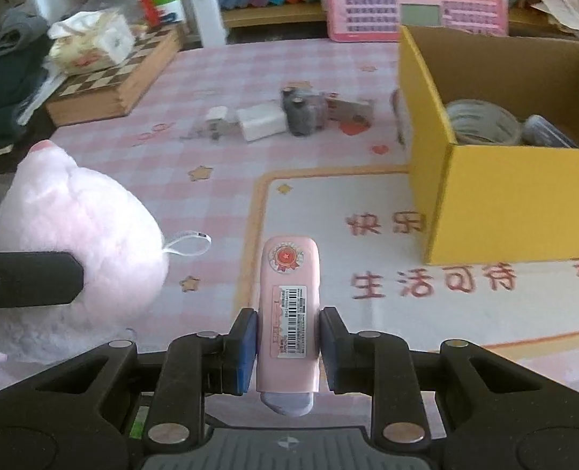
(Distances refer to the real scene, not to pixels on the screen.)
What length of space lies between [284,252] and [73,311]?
3.16 inches

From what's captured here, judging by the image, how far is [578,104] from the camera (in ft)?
1.23

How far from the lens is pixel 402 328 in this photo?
10.86 inches

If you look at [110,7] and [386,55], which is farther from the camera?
[110,7]

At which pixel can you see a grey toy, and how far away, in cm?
[302, 112], 42.1 cm

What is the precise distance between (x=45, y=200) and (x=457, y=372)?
137 millimetres

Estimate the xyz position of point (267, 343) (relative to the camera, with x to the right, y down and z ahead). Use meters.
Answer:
(-0.007, 0.035, 0.126)

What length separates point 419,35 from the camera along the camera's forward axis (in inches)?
14.22

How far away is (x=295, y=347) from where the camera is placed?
0.414 feet

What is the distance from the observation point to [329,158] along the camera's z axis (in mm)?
412

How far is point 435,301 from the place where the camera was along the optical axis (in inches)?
11.26

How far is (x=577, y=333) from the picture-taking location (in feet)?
0.80

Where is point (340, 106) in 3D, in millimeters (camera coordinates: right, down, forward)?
(58, -146, 437)

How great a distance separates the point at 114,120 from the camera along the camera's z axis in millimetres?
536

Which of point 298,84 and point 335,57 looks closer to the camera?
point 298,84

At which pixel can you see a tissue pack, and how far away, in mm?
(93,43), 512 mm

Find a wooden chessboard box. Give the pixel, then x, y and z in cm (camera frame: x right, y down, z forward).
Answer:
[114, 85], at (-25.1, -21.3, 50.9)

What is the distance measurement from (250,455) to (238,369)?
4.4 centimetres

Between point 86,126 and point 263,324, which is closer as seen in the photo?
point 263,324

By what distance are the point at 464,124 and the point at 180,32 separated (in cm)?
56.5

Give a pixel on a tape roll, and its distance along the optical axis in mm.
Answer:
(481, 123), 391 mm

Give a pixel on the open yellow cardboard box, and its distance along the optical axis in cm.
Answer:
(546,198), 23.9 cm

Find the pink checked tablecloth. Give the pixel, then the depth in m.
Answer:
[213,198], 0.391 m
